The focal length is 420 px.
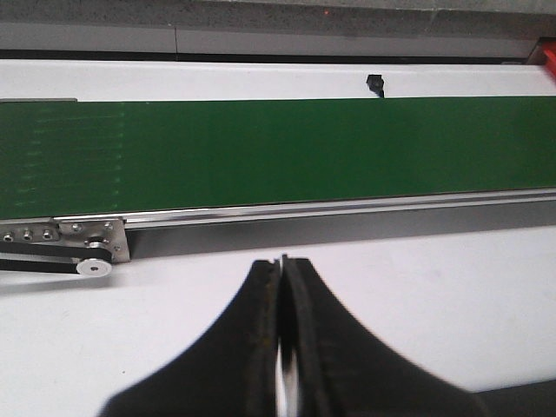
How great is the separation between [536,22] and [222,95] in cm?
49.9

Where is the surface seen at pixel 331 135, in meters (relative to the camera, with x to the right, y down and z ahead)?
(0.056, -0.058, 0.452)

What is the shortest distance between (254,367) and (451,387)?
0.029m

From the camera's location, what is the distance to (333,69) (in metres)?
0.657

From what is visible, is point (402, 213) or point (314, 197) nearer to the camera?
point (314, 197)

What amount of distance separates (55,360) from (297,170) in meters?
0.259

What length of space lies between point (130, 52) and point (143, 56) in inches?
0.70

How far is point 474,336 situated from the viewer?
0.395 meters

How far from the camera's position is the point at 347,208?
40.1 centimetres

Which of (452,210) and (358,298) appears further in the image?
(452,210)

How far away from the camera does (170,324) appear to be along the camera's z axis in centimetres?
37.0

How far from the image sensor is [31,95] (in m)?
0.540

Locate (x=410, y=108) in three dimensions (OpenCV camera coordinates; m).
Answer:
(0.153, -0.094, 0.498)

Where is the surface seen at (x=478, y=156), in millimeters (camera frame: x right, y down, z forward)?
(211, -34, 454)

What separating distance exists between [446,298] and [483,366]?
6.6cm

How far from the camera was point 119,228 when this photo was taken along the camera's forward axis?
1.193 ft

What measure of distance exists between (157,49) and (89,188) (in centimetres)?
31.2

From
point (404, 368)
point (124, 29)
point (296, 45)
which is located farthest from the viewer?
point (296, 45)

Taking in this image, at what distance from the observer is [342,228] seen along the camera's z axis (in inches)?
18.14

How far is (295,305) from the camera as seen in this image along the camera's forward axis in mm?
93

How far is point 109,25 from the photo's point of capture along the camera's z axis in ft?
1.872

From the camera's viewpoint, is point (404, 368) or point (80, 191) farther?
point (80, 191)

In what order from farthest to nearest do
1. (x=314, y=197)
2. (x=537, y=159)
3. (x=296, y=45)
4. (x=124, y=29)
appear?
1. (x=296, y=45)
2. (x=124, y=29)
3. (x=537, y=159)
4. (x=314, y=197)
